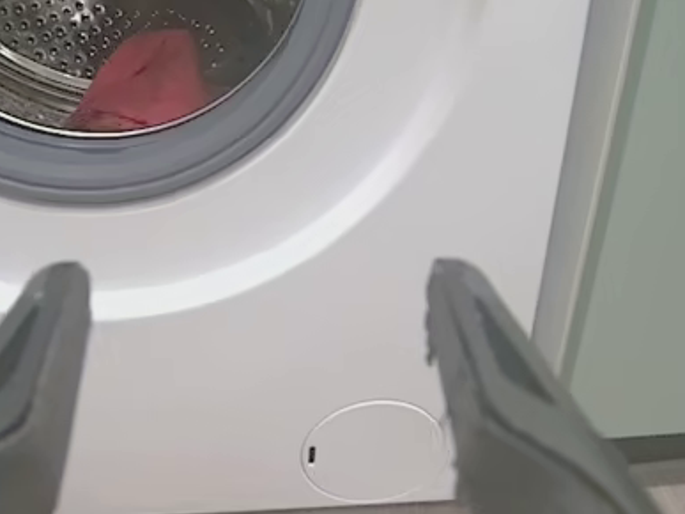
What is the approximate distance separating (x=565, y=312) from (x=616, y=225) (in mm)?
88

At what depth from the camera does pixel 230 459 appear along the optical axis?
706mm

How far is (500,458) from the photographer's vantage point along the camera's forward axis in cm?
7.9

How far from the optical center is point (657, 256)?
2.109ft

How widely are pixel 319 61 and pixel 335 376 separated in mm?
249

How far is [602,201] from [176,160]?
0.963ft

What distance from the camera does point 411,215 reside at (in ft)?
1.93

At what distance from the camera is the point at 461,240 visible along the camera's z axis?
60.2 cm

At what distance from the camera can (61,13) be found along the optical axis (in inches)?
33.42

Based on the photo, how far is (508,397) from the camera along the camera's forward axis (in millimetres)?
80

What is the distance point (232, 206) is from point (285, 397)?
166 mm

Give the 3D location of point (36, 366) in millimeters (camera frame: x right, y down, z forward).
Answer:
(-32, 11, 90)

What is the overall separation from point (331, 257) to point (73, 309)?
50.2 centimetres

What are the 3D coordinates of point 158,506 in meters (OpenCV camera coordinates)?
(-0.153, 0.204, 0.727)

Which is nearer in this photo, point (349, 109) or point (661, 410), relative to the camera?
point (349, 109)

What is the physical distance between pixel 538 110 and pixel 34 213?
337 mm

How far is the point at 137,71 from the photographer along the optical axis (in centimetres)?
75.2

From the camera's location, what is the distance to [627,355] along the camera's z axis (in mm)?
696

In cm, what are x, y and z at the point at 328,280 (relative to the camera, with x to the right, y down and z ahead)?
(-1.2, 1.6, 61.1)
